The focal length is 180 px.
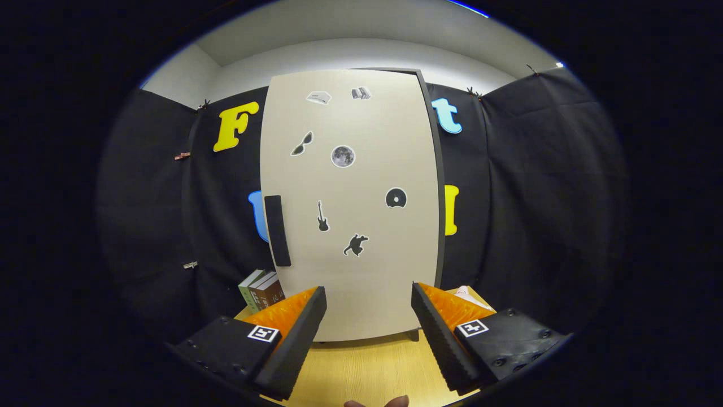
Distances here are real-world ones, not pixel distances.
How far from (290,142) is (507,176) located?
1249mm

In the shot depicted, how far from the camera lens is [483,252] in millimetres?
1146

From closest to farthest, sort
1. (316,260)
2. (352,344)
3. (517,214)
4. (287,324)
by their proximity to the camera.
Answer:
1. (287,324)
2. (316,260)
3. (352,344)
4. (517,214)

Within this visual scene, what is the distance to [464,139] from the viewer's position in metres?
1.06

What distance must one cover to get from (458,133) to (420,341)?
4.390 ft

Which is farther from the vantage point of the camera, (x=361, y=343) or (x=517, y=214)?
(x=517, y=214)

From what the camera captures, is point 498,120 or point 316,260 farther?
point 498,120

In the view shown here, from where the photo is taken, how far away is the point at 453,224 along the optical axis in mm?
1114

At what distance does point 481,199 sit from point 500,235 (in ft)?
1.03

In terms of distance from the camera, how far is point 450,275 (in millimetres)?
1150

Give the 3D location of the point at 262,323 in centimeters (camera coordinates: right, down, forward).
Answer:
(-6.0, 7.5, 7.5)

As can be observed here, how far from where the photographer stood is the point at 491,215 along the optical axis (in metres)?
1.09

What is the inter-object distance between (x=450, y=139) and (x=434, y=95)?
0.42 meters

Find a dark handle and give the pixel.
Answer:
[277, 230]

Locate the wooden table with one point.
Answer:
(367, 367)

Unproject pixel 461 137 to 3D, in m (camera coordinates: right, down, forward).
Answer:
(0.657, -0.581, 1.059)

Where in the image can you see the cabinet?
[350,198]

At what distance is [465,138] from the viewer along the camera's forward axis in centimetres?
106.0

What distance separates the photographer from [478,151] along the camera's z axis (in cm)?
107.2

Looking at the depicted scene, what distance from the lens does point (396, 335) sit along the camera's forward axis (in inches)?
18.20
